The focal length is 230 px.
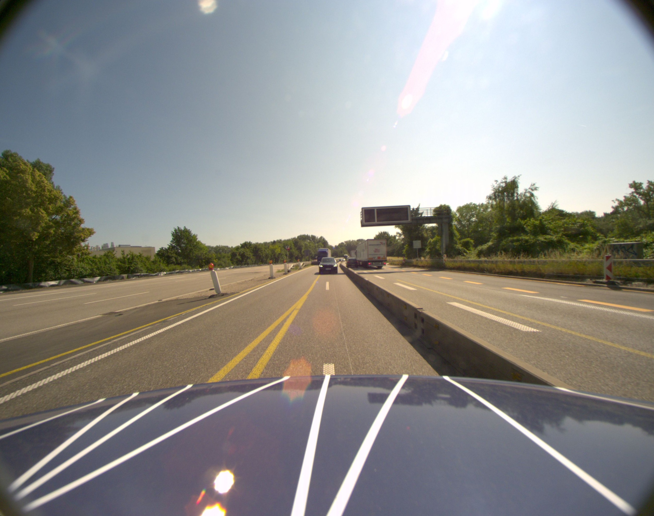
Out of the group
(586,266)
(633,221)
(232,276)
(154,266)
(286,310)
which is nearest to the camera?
(286,310)

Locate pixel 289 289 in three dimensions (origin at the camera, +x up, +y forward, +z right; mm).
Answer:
(-1595, 12704, -2164)

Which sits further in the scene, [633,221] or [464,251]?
[633,221]

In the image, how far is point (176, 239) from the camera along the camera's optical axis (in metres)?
69.4

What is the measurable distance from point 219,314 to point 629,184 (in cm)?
10547

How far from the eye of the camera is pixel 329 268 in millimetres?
22324

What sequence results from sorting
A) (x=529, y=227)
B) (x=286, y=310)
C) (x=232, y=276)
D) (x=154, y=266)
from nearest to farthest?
(x=286, y=310) < (x=529, y=227) < (x=232, y=276) < (x=154, y=266)

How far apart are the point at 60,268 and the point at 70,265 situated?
922mm

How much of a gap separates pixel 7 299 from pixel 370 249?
2989cm

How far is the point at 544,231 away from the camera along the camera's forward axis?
20.3 metres

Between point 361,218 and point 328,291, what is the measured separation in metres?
17.6

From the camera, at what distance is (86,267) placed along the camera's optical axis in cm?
2767

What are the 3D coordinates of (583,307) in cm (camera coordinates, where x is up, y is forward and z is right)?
(-138, 677, 753)

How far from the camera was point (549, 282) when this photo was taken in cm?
1158

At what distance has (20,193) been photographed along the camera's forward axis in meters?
20.5

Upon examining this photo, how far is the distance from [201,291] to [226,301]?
768cm

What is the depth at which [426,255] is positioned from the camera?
1305 inches

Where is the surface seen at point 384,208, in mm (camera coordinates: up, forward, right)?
(5942, 26168, 6432)

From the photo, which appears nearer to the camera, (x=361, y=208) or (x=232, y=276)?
(x=361, y=208)

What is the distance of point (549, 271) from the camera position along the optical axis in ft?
40.8

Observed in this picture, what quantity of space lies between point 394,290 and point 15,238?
3350cm

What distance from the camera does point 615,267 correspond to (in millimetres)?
9720

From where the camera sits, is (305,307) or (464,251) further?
(464,251)
